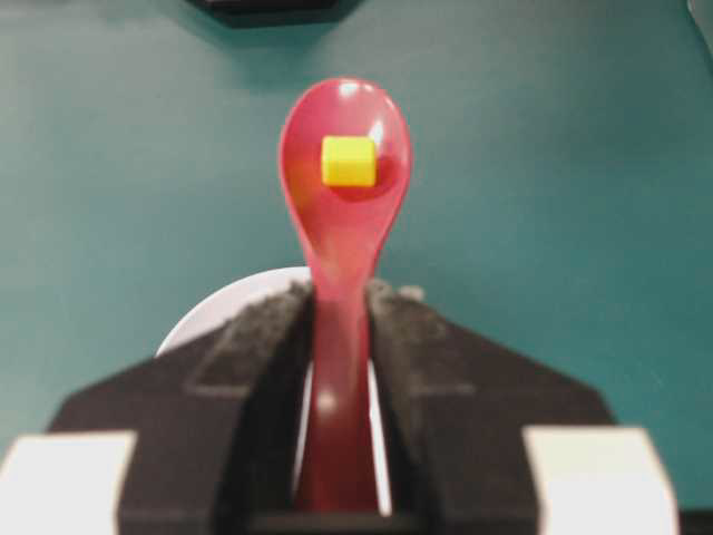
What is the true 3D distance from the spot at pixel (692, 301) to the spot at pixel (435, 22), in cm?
They're about 30.5 centimeters apart.
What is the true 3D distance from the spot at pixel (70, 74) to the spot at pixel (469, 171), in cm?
They're about 32.1 centimeters apart.
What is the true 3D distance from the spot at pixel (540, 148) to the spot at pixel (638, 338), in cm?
They're about 15.8 centimeters apart.
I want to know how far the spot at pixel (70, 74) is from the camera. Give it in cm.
56.9 centimeters from the camera.
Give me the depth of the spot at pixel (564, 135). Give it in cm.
About 52.5 centimeters.
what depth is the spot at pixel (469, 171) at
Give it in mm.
508 millimeters from the camera.
